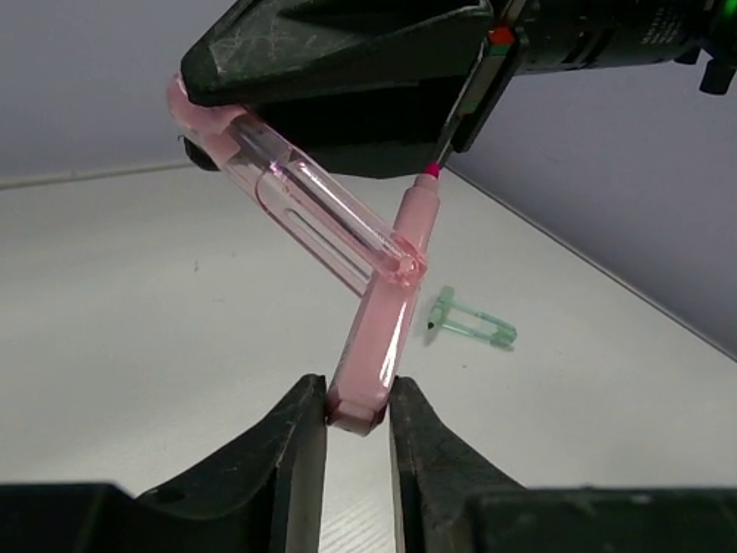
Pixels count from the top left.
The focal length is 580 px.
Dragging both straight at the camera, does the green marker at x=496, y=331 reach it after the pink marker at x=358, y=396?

yes

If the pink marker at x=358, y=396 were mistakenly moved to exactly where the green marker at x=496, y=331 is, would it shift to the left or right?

right

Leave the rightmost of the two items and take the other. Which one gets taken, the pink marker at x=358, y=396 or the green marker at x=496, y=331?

the pink marker

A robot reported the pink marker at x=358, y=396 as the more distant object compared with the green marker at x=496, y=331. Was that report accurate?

no

